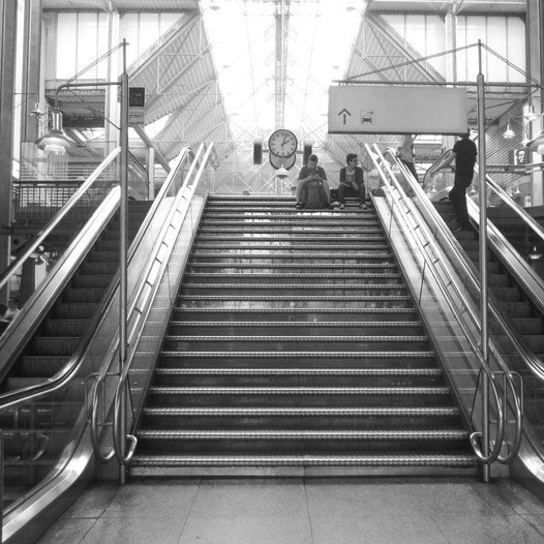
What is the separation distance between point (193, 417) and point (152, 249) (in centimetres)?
205

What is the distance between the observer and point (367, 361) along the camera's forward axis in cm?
563

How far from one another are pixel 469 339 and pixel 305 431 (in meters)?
1.57

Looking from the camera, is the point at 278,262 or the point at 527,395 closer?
the point at 527,395

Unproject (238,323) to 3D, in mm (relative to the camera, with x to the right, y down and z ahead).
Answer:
(-344, 525, 6127)

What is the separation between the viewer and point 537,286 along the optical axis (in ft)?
20.0

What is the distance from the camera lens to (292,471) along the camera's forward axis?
14.5 feet

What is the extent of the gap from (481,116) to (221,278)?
12.3 feet

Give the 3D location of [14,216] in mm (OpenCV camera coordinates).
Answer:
(-5115, -1099, 11982)

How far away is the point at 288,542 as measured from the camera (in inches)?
132

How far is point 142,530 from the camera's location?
3523 millimetres

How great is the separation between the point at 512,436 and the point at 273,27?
2163 cm

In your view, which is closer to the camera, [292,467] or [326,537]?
[326,537]

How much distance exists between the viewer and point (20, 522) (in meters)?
3.18

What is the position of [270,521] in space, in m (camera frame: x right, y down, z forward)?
(-0.01, 1.53, 3.63)

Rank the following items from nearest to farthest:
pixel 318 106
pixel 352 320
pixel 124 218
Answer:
1. pixel 124 218
2. pixel 352 320
3. pixel 318 106

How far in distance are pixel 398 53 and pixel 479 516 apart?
19.9 metres

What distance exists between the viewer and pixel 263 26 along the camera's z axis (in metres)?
23.0

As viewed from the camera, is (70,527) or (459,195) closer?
(70,527)

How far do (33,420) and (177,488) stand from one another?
120 cm

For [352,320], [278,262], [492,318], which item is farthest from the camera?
[278,262]

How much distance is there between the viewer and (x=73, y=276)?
265 inches

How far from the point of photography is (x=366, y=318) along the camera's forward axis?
20.9 ft
